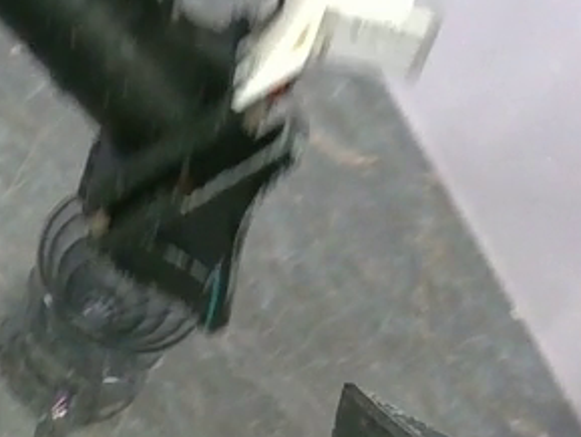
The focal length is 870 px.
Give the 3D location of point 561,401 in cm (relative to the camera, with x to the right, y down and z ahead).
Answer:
(22.8, 15.9, 79.2)

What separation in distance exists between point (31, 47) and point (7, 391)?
34.1cm

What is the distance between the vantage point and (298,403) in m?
0.681

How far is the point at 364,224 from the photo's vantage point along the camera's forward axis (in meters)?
0.786

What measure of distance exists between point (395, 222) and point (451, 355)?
12.6 centimetres

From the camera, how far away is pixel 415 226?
31.87 inches

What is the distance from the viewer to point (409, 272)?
2.568ft

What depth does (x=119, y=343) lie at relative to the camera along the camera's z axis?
1.563ft

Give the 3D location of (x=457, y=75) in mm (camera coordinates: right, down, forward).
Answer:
(139, -122, 812)

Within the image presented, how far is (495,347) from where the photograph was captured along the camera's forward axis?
786 millimetres

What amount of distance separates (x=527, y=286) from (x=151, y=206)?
20.98 inches

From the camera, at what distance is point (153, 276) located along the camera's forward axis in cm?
37.3

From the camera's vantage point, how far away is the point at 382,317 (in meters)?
0.751

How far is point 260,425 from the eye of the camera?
0.659 metres

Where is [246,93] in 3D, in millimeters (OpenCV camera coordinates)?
(-18, -46, 331)

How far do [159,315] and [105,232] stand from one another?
155mm

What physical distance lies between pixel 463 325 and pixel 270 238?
18.5 centimetres

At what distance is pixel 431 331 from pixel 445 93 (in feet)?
0.704
